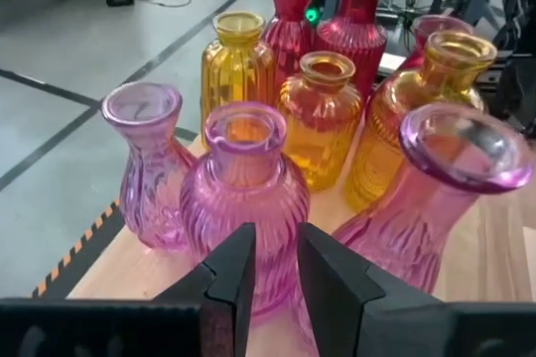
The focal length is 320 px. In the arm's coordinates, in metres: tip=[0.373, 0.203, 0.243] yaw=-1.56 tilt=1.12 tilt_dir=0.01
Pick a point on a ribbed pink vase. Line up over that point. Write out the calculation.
Ribbed pink vase: pixel (244, 202)
Going straight down, the gripper lands at: (271, 341)
Offset right in the image ~ -0.013 m
Offset up in the image ~ 0.019 m
Image right, in the arm's axes = (cos(yaw), sin(yaw)) = (cos(-1.56), sin(-1.56)) = (0.011, -1.000)
Image up, in the arm's axes = (-sin(yaw), cos(yaw)) = (1.000, 0.011)
Move = offset right * image right + offset up * image up = -0.013 * (0.011, -1.000) + 0.019 * (1.000, 0.011) = (0.019, 0.013) m
Target = tip + move = (0.373, 0.203) + (0.019, 0.013) = (0.392, 0.216) m
Length of the move = sqrt(0.019**2 + 0.013**2) = 0.023 m
Lined up already (within 0.02 m)? 0.023 >= 0.02, so no
